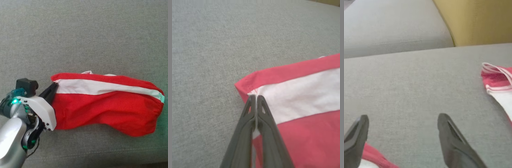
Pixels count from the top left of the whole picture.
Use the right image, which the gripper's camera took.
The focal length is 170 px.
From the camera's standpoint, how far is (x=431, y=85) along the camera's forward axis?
30.3 centimetres

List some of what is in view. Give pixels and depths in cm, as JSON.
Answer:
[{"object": "yellow backrest", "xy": [505, 1], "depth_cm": 50.9}]

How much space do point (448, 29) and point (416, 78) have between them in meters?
0.478

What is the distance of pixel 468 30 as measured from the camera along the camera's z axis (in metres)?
0.579

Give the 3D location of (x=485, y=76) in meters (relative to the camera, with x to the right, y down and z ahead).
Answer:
(0.094, -0.012, 0.310)

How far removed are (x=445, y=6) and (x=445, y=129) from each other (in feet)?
2.625

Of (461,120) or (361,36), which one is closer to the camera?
(461,120)

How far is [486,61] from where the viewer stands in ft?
1.218

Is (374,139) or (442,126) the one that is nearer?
(442,126)

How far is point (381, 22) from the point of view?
683mm

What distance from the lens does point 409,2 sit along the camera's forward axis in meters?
0.944

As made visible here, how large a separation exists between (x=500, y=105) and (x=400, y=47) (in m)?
0.424

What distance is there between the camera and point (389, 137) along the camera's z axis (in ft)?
0.704

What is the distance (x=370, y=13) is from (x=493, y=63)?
655 mm

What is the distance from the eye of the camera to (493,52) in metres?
0.415

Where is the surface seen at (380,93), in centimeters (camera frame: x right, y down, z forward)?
(-8.1, 1.6, 28.6)

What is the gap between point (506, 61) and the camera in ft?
1.218

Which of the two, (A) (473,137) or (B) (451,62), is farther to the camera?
(B) (451,62)
